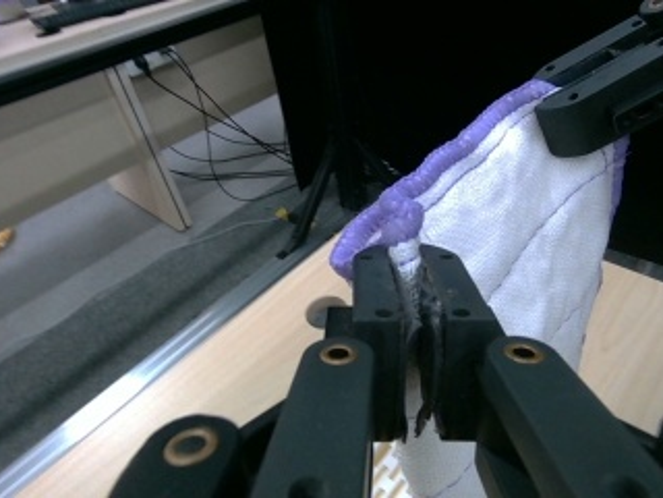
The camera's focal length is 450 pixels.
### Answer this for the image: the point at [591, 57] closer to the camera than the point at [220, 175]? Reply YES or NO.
YES.

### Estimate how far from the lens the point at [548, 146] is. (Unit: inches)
5.5 inches.

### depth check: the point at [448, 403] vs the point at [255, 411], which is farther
The point at [255, 411].

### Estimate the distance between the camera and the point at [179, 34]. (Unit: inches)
41.7 inches.

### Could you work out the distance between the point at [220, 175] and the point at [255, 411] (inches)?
67.3 inches.

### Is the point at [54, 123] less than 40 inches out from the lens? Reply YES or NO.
NO.

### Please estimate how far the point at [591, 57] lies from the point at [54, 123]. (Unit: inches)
59.2 inches.

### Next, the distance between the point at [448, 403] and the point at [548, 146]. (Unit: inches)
4.0 inches.

